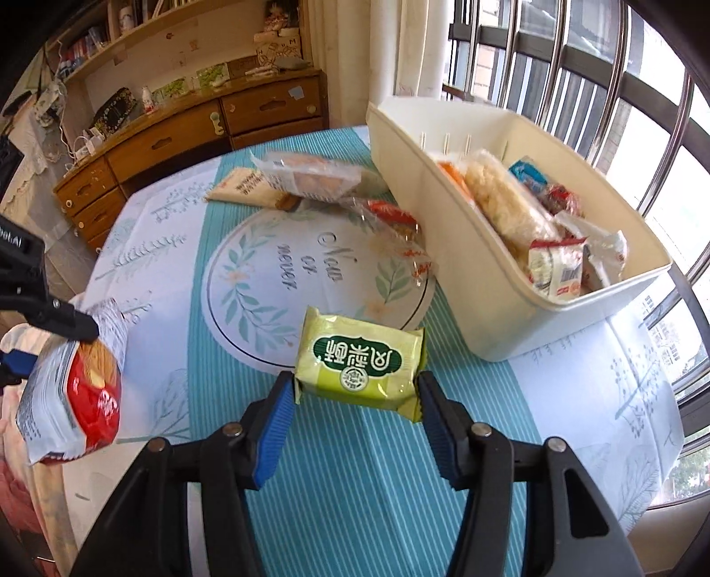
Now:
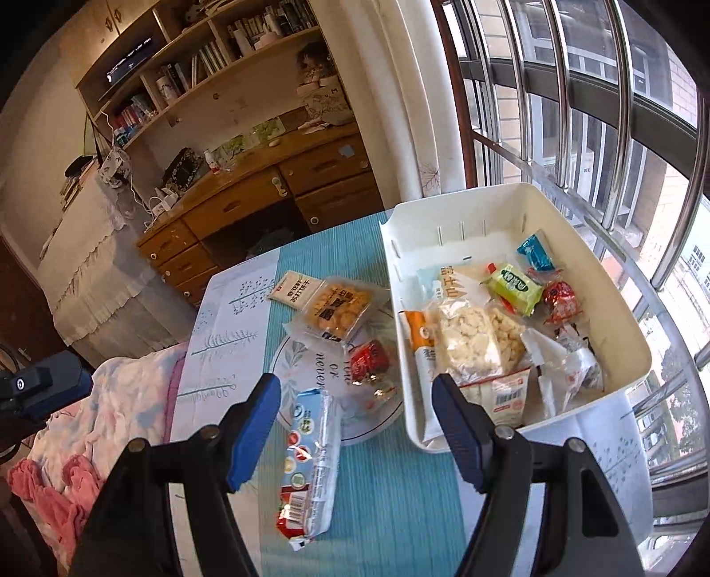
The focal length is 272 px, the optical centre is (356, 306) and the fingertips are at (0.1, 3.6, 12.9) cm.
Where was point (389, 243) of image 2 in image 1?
[385, 123]
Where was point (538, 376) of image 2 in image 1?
[588, 256]
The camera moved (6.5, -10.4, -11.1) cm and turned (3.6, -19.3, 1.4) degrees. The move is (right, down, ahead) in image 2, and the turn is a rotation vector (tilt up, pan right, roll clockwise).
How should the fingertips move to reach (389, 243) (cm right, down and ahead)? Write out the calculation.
Match in image 1: (385, 123)
Lens distortion: too large to triangulate
Depth ≈ 35.7 cm
Right of the camera = (x - centre x) · depth / focal length = (389 - 356) · 35.7 / 272 = 4.3 cm
Down from the camera = (y - centre y) · depth / focal length = (243 - 306) · 35.7 / 272 = -8.3 cm
From the fingertips = (right, down, depth) - fingertips = (4.3, -8.3, 35.7) - (0.1, 3.6, 12.9) = (4.2, -11.9, 22.8) cm
Between the fingers? no
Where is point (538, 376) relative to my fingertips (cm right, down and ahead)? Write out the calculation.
Match in image 1: (588, 256)
Lens distortion: too large to triangulate
Depth ≈ 20.2 cm
Right of the camera ≈ 16.6 cm
Down from the camera ≈ 6.4 cm
From the fingertips = (right, down, depth) - fingertips = (16.6, 6.4, 20.2) - (0.1, 3.6, 12.9) = (16.5, 2.8, 7.3) cm
Between the fingers? no
